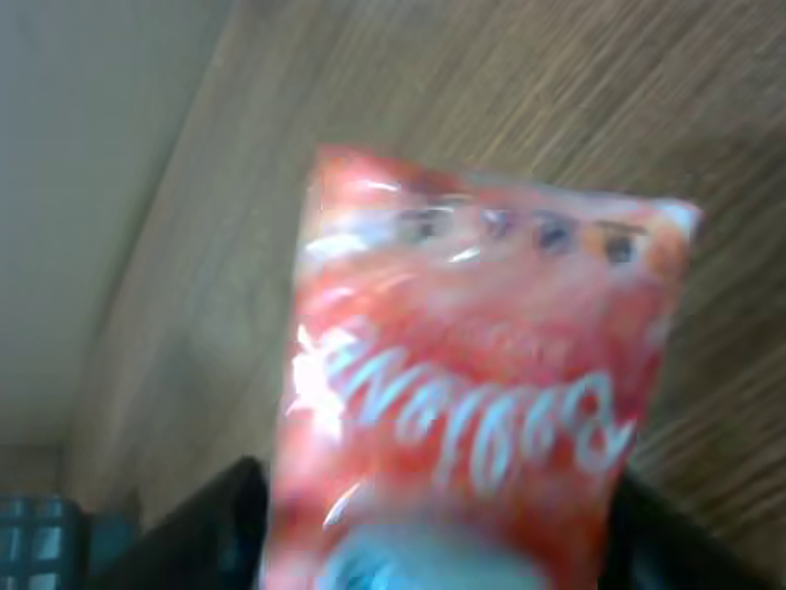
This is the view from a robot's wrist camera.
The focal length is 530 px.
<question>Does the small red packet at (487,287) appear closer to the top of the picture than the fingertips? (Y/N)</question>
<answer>Y</answer>
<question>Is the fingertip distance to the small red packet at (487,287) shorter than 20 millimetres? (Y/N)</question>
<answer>N</answer>
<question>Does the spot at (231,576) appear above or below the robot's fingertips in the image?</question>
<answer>below</answer>
